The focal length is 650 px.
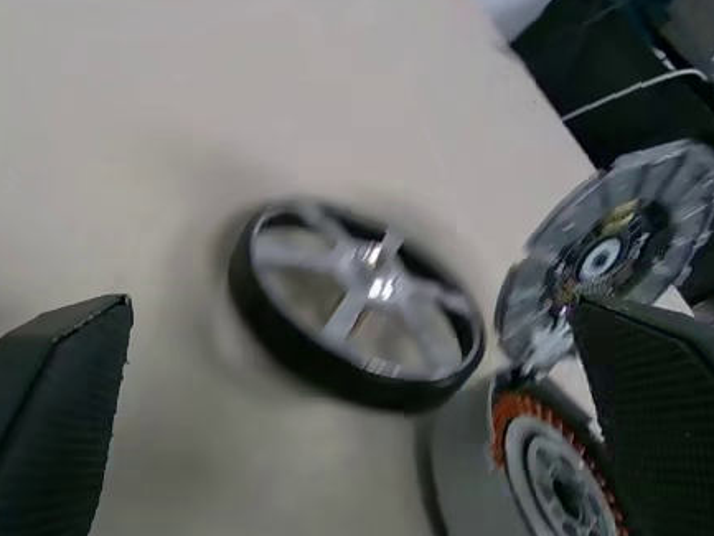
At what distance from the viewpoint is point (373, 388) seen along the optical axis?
0.579ft

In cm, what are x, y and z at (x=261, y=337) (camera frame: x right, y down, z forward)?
(-2.7, 1.9, 17.8)

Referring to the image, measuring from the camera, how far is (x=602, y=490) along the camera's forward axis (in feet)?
0.807

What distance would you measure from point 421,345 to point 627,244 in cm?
9.2

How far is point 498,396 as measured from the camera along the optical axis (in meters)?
0.232

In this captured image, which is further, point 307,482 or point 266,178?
point 266,178

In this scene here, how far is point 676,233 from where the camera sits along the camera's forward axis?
0.788 ft

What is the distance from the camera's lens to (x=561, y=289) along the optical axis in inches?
9.13

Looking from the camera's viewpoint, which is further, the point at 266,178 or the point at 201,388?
the point at 266,178

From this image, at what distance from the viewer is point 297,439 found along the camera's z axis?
18.0cm

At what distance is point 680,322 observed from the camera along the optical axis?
85 millimetres

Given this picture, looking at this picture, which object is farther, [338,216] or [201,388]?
[338,216]

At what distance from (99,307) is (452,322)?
14.6 cm

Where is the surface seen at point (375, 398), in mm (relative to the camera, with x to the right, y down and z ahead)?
(4, 36, 179)

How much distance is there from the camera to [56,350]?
70 millimetres

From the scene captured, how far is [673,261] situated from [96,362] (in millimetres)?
226

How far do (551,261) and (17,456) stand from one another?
182 mm
